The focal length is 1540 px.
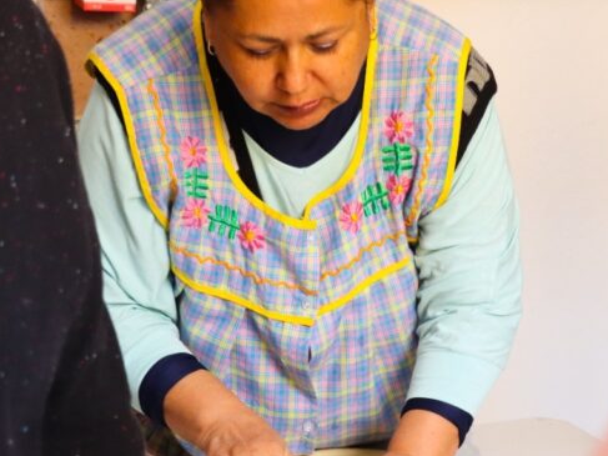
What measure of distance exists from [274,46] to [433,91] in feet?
0.86

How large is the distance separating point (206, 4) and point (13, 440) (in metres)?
1.11

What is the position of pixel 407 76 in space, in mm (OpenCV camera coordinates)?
(145, -211, 2156)

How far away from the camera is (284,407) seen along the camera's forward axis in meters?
2.13

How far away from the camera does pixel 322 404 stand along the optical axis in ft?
7.01

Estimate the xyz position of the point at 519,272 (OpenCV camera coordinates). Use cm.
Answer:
(32, 7, 227)

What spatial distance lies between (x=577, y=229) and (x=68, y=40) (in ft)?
3.76

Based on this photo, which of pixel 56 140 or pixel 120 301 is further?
pixel 120 301

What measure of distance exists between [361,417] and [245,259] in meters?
0.28

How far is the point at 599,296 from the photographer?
3254mm

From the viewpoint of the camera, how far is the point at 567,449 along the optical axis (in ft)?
7.10

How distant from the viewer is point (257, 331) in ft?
6.96

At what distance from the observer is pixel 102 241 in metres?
2.10

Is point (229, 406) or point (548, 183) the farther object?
point (548, 183)

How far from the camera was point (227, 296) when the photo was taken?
211 cm

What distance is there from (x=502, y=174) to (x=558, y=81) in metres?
0.92

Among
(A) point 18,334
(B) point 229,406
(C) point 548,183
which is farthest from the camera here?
(C) point 548,183

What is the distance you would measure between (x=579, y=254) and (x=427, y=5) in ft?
2.15

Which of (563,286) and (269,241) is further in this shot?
(563,286)

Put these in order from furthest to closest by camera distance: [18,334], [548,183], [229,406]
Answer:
[548,183], [229,406], [18,334]

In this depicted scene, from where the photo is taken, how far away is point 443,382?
208cm

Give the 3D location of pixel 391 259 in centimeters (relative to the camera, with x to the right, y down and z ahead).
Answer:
(12, 4, 214)

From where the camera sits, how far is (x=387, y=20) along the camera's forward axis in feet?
7.15
